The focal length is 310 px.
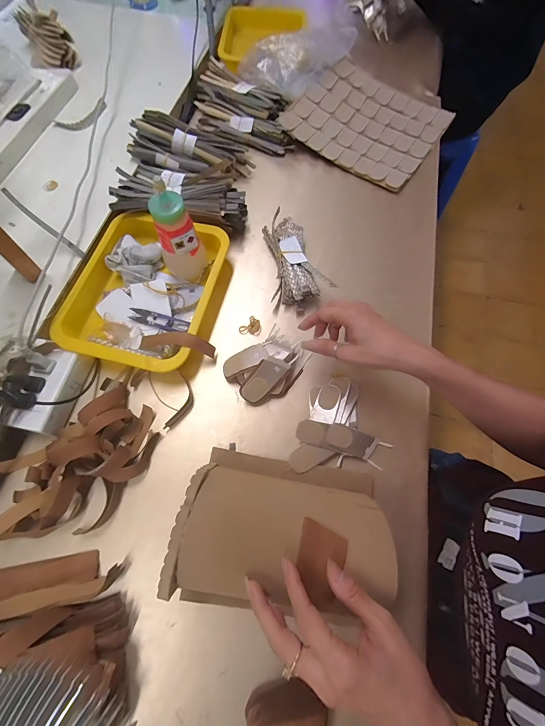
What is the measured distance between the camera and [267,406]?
17.05 inches

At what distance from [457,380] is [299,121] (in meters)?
0.593

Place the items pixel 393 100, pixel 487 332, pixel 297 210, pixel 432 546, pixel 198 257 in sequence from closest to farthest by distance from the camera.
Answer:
pixel 432 546 → pixel 198 257 → pixel 297 210 → pixel 393 100 → pixel 487 332

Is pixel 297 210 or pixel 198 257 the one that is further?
pixel 297 210

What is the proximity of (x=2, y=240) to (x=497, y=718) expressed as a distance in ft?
2.133

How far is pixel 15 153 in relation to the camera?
0.546 m

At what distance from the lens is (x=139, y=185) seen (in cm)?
50.2

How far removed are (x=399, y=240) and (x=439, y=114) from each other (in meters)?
0.359

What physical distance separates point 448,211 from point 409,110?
107.2 centimetres

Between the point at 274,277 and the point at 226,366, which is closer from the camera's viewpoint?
the point at 226,366

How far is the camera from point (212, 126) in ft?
2.083

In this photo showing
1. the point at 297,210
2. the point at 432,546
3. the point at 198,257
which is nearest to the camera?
the point at 432,546

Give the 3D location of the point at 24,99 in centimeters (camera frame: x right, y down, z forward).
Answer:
(-46.9, -49.9, 58.5)

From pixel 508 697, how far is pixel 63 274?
25.38 inches

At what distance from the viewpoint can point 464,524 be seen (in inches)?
14.53

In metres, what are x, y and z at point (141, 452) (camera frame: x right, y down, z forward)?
(-0.166, 0.114, 0.393)

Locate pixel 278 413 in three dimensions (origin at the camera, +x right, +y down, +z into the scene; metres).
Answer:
(0.008, 0.070, 0.428)

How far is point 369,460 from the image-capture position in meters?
0.406

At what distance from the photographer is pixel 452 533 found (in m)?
0.372

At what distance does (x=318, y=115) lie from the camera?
630 mm

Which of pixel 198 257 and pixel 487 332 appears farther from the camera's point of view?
pixel 487 332

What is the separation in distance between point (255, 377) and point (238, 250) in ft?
0.814

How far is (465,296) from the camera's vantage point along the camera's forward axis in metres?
1.389
